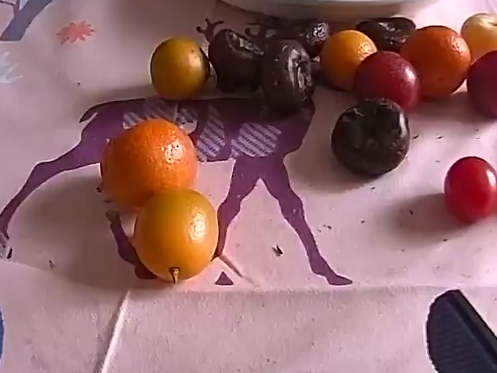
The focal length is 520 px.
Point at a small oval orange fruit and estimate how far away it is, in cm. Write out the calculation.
Pixel: (177, 231)
Edges: (169, 281), (182, 187)
Apparent span = sqrt((182 - 169)**2 + (281 - 187)**2) = 95 px
Actual span ~ 4.0 cm
Distance = focal length * actual span / apparent span = 520 * 4.0 / 95 = 21.9 cm
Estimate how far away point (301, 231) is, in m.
0.24
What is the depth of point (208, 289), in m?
0.22
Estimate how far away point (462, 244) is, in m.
0.22
